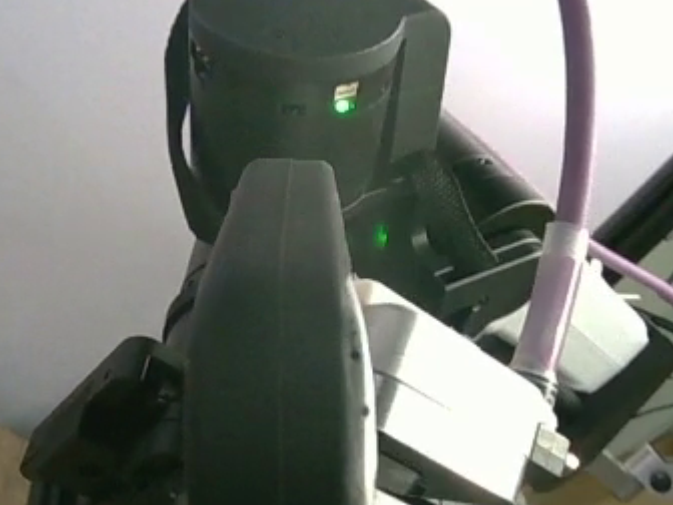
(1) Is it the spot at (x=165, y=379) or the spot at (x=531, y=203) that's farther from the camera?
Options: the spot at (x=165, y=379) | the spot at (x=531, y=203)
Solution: the spot at (x=531, y=203)
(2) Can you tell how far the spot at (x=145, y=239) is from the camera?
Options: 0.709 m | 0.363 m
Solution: 0.709 m
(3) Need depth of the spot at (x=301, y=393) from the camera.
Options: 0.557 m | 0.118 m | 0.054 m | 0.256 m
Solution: 0.054 m
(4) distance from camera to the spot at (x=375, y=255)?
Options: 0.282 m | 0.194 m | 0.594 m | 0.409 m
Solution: 0.282 m
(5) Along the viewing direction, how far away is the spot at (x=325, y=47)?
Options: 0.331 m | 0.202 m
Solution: 0.202 m
